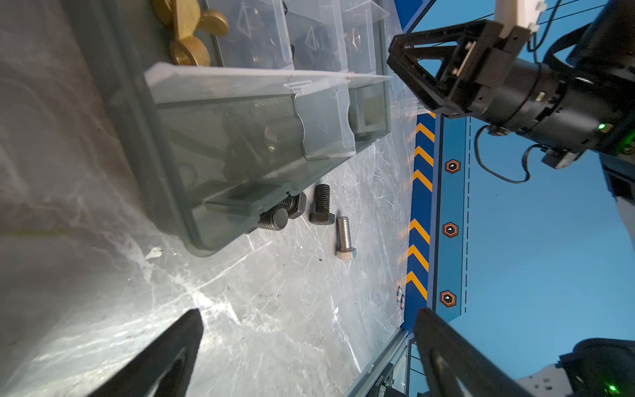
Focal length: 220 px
1. Find the distance between the point at <352, 160> and the point at <118, 234>. Answer in cm. A rough figure will do.
Measured in 3D, the distance from the point at <352, 160> to the point at <118, 234> is 28 cm.
2. Find the distance between the point at <437, 350> and the point at <491, 182>. Answer in cm. A rough figure will do.
Measured in 3D, the distance from the point at <437, 350> to the point at <491, 182> is 78 cm.
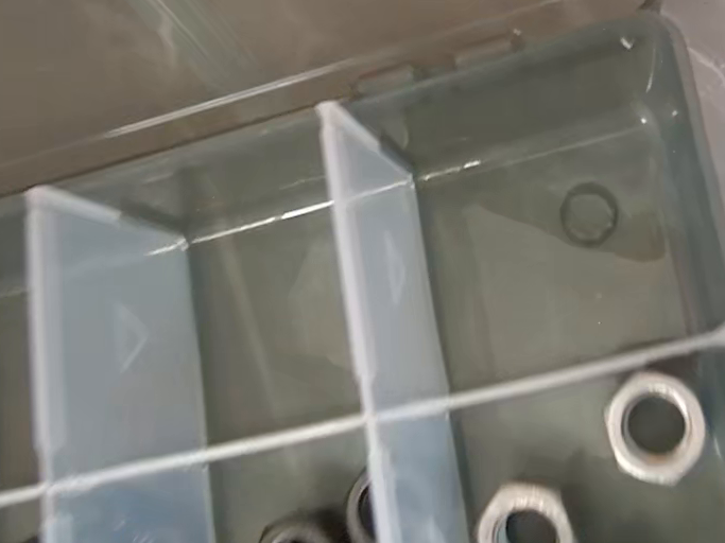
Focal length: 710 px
3. Find the distance between the point at <387, 356> and the point at <639, 438>. Answer in cm. A rough figure will do.
Measured in 3D, the distance from the point at <387, 356> to the point at <639, 438> is 7 cm.
4. Find the distance between the point at <382, 462> and the point at <28, 60>. Answer in cm. A rough figure will do.
Measured in 3D, the distance from the point at <382, 462> to the point at <28, 60> is 20 cm.
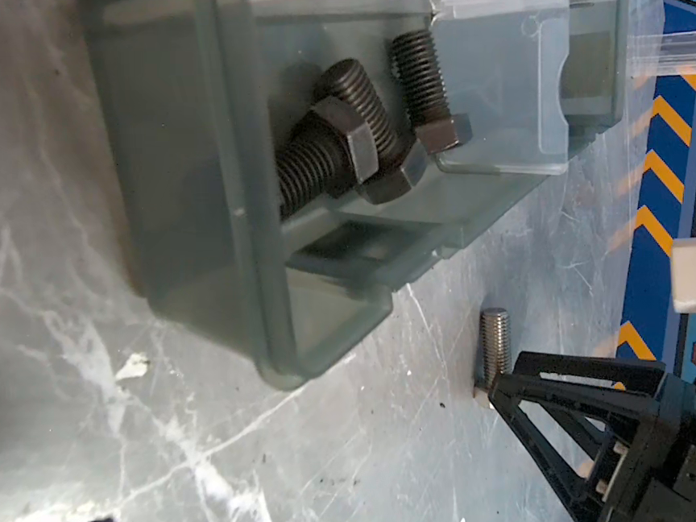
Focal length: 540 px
5. Find the distance between the point at <504, 180> and the point at <109, 47>. Answer in cm. A rough figure will do.
Measured in 3D, the distance from the point at <504, 180> to the point at <109, 47> is 15 cm.
6. Find the distance between the point at <621, 455> and the point at <366, 239>. Answer in cm. A rough figure will do.
Measured in 3D, the distance from the point at <621, 455> to the point at <366, 239> is 18 cm.
